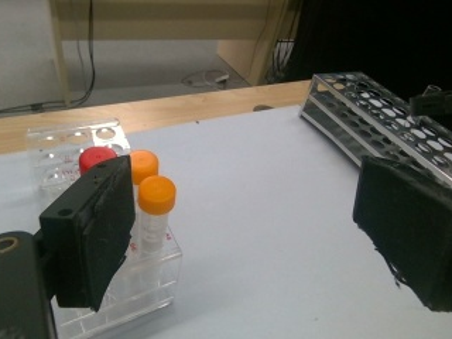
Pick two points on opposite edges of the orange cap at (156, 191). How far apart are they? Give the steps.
True size ≈ 2.2 cm
Opposite edges: (154, 214), (159, 175)
Apparent size = √((159 − 154)² + (214 − 175)²) = 39 px
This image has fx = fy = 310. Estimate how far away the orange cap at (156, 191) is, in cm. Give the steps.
Distance = focal length × true size ÷ apparent size = 310 × 2.2 ÷ 39 = 17.5 cm
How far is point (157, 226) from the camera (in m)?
0.182
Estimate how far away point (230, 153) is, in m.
0.398
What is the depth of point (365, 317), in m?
0.264
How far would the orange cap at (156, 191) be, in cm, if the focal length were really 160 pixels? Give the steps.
Distance = focal length × true size ÷ apparent size = 160 × 2.2 ÷ 39 = 9.0 cm
